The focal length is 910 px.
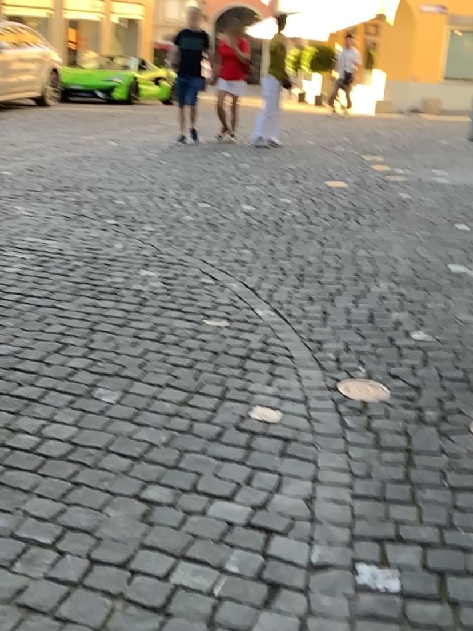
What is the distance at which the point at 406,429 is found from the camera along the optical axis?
306 cm

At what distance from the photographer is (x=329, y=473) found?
276 cm

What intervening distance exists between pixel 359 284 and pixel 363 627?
2778 mm

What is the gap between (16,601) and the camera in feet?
6.70

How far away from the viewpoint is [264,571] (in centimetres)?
226

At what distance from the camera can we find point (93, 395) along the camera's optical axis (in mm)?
3134

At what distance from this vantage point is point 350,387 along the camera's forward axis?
132 inches

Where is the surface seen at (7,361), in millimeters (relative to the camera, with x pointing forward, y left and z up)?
(3351, 837, -168)

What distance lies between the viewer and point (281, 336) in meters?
3.92

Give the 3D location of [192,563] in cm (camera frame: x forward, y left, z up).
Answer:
(226, 11, -59)

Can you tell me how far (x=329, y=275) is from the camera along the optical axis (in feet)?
16.0

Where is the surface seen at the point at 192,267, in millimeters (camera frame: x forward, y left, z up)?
(4894, 238, 259)

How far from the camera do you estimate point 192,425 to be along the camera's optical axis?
2988 mm
